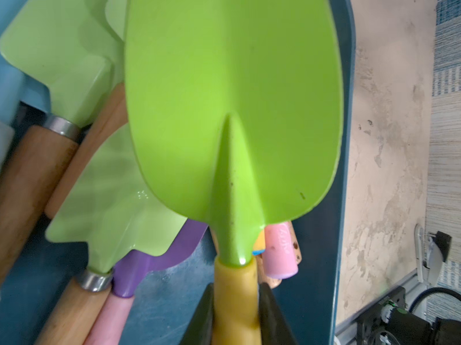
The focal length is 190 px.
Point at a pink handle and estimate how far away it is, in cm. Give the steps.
Pixel: (106, 331)
Opposite edges: (98, 315), (123, 328)
Apparent size = √((123 − 98)² + (328 − 315)²) = 28 px
Real size ≈ 1.8 cm
Distance from the camera = focal length × real size ÷ apparent size = 190 × 1.8 ÷ 28 = 12.2 cm
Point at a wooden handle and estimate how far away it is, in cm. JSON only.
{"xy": [44, 151], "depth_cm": 9.7}
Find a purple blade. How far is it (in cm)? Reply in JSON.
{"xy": [137, 264], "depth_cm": 13.5}
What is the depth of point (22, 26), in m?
0.087
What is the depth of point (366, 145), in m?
0.323
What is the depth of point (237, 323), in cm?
7.0
